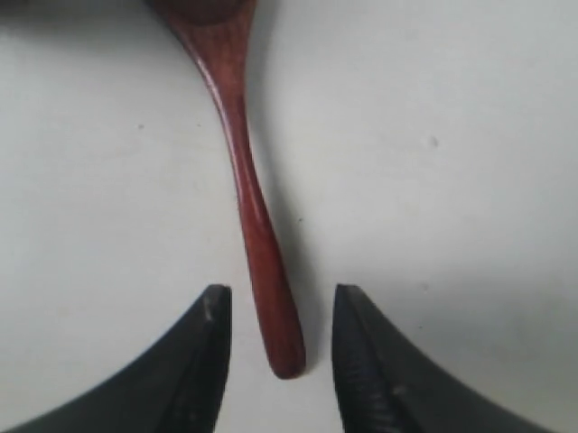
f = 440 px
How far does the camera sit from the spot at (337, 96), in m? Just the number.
0.16
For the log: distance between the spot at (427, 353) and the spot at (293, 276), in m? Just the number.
0.06
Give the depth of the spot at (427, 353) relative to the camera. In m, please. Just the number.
0.18
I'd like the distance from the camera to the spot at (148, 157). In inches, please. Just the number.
6
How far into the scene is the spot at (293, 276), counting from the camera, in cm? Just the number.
17
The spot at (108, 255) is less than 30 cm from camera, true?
yes
